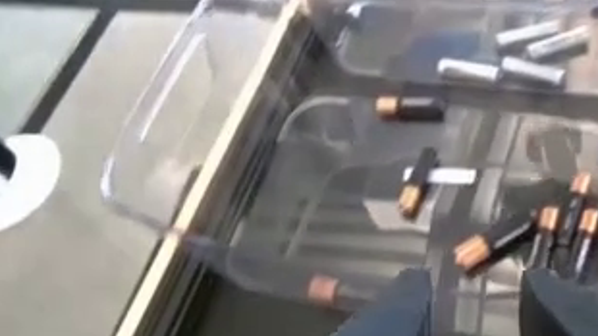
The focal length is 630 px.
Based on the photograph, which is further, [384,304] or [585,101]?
[585,101]

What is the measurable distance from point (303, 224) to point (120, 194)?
115mm

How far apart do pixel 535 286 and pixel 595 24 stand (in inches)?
14.24

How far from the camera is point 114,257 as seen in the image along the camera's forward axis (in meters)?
1.537

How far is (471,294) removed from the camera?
331 mm

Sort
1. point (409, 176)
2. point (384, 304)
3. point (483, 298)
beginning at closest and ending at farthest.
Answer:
point (384, 304) → point (483, 298) → point (409, 176)

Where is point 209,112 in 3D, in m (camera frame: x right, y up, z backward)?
(-0.051, 0.032, -0.390)

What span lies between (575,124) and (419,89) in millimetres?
108

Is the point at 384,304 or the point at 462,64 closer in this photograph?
the point at 384,304

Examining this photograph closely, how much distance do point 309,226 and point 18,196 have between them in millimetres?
1518

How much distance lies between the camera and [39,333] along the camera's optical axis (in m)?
1.495

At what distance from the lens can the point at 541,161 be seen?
358mm

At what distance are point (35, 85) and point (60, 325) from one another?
0.820 m

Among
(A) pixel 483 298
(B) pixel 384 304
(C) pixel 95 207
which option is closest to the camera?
(B) pixel 384 304

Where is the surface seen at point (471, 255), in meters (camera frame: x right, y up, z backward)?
(0.094, -0.048, -0.330)

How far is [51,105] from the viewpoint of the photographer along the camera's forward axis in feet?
6.331

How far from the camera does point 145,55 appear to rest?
1.916m

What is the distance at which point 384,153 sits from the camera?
403mm

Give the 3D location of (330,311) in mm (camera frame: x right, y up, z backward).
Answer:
(19, -83, -360)

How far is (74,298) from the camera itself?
1512 mm

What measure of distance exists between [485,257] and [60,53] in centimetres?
194.8

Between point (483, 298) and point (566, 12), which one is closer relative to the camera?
point (483, 298)

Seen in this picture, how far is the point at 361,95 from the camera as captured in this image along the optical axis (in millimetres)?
435
